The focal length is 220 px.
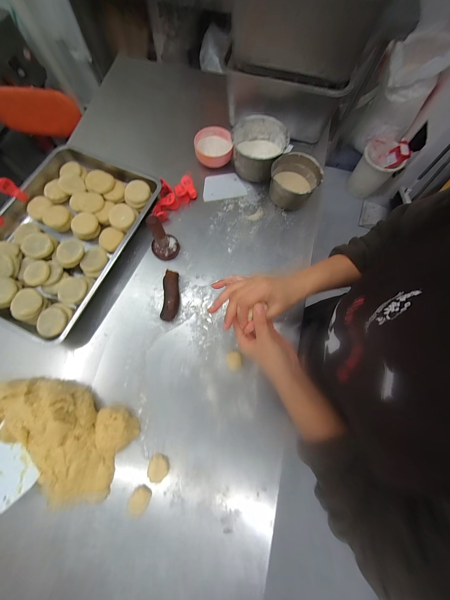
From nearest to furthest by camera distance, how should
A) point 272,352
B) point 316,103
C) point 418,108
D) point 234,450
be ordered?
point 272,352
point 234,450
point 316,103
point 418,108

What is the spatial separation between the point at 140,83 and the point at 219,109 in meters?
0.345

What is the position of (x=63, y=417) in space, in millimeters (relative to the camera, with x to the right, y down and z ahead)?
(-309, 225, 416)

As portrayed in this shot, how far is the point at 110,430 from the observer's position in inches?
16.90

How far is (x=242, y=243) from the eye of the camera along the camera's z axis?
587 mm

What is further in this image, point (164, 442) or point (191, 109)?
point (191, 109)

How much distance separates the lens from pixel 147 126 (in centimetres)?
111.4

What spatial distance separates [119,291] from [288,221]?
1.622 ft

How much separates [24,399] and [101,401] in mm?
137

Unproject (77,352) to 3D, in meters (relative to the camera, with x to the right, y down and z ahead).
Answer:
(-0.342, 0.123, 0.505)

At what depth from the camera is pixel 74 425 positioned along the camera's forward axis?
0.417 m

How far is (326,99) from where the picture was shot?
0.577 m

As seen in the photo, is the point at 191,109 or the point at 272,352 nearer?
the point at 272,352

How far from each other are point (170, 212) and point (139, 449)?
57.4 cm

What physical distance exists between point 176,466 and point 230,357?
243mm

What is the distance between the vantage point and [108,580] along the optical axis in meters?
0.401

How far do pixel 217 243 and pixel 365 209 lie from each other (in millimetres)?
1504

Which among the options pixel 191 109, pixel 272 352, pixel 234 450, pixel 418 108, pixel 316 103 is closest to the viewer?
pixel 272 352

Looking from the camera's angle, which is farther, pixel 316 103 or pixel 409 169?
pixel 409 169

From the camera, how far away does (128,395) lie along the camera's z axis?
47.5 cm

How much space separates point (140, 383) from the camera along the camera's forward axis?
482mm

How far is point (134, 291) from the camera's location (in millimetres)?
541

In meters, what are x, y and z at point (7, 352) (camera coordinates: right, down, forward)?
(-0.516, 0.124, 0.516)
